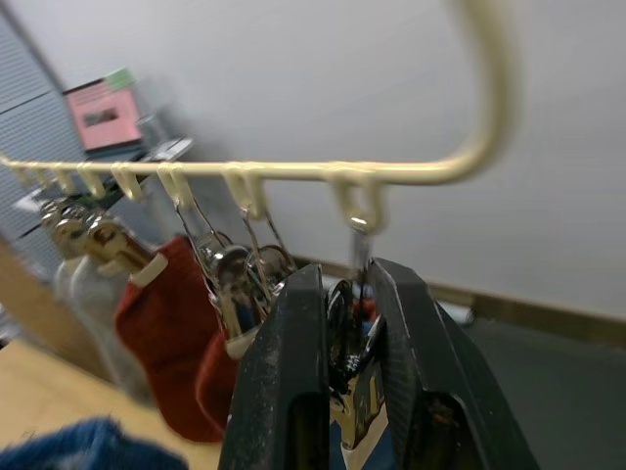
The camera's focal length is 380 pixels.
Between the surface at (x=308, y=348) and the end clip seen at (x=353, y=367), what's the distance? -> 0.025 meters.
Quick one: depth of the surface at (x=369, y=443)? -> 0.098 meters.
Is the surface at (x=308, y=348) nearer to the camera than the surface at (x=360, y=436), or the other way round? -> The surface at (x=308, y=348).
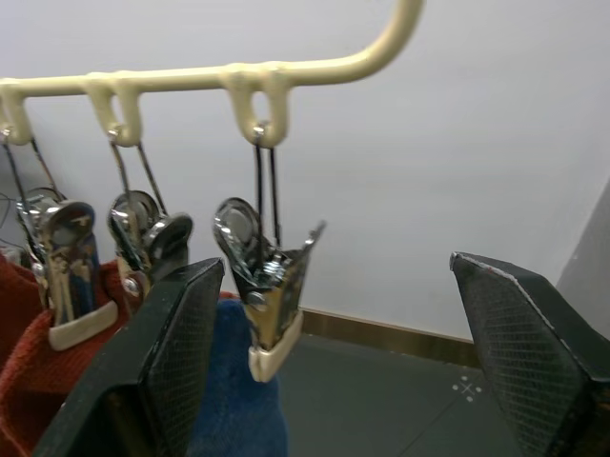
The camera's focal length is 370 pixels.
Between the surface at (x=182, y=403) and the surface at (x=311, y=67), what's the distance? -> 0.123 meters.
Quick one: depth of the surface at (x=182, y=403)? -> 0.072 meters.
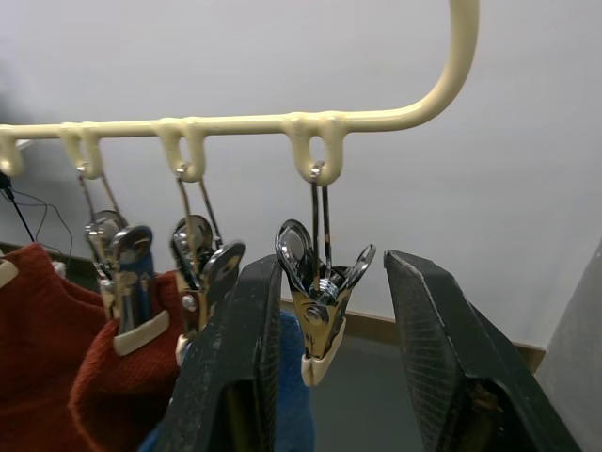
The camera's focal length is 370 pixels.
Between the empty end clip seen at (x=319, y=300) and the surface at (x=426, y=432), what's the distance? -> 0.055 meters.
Quick one: depth of the surface at (x=410, y=271)? -> 0.087 meters.
